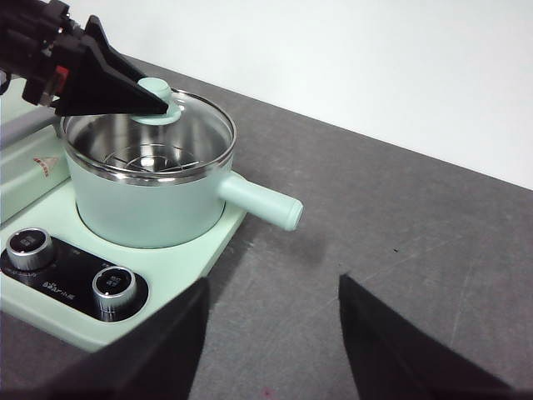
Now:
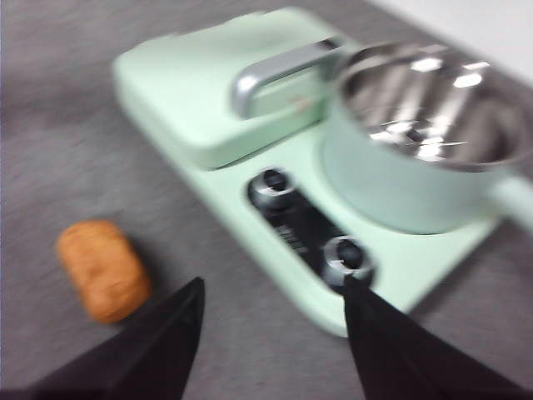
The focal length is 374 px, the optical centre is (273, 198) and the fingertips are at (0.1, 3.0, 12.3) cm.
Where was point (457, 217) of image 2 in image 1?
[204, 219]
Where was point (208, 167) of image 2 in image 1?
out of view
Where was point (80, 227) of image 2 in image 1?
out of view
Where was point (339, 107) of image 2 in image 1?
[71, 158]
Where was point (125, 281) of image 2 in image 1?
out of view
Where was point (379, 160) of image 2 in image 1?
[124, 194]
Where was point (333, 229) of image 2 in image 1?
[100, 266]
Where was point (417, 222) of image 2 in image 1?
[172, 234]
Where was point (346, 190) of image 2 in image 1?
[102, 228]
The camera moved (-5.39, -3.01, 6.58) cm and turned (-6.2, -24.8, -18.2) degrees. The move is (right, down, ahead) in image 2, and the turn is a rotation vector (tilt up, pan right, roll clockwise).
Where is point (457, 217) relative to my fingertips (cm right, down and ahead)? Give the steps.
Same point in image 1: (204, 219)
Lens distortion: small
Corrected for the turn = (204, 219) rotated by (6.2, 24.8, 18.2) degrees = (369, 182)
Disparity in x = 369 − 457 = -88 px
Pixels from centre = 369 − 273 = 96 px
Depth = (focal length × move right − pixels from centre × move ahead) / disparity = (374 × (-5.39) − 96 × 6.58) / (-88) = (-2015.86 − 631.68) / (-88) = -2647.54 / (-88) = 30.1 cm
Right of the camera = (x − centre x) × depth / focal length = (457 − 273) × 30.1 / 374 = 14.8 cm
Down from the camera = (y − centre y) × depth / focal length = (217 − 198) × 30.1 / 374 = 1.5 cm
From the fingertips = (right, down, depth) − fingertips = (14.8, 1.5, 30.1) − (0.1, 3.0, 12.3) = (14.7, -1.5, 17.8) cm
Between the fingers? no
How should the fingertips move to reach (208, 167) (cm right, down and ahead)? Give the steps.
Same point in image 1: out of view, so can't triangulate
Depth ≈ 33.3 cm
Right of the camera = (x − centre x) × depth / focal length = (208 − 273) × 33.3 / 374 = -5.8 cm
Down from the camera = (y − centre y) × depth / focal length = (167 − 198) × 33.3 / 374 = -2.8 cm
From the fingertips = (right, down, depth) − fingertips = (-5.8, -2.8, 33.3) − (0.1, 3.0, 12.3) = (-5.9, -5.8, 21.0) cm
Between the fingers? no
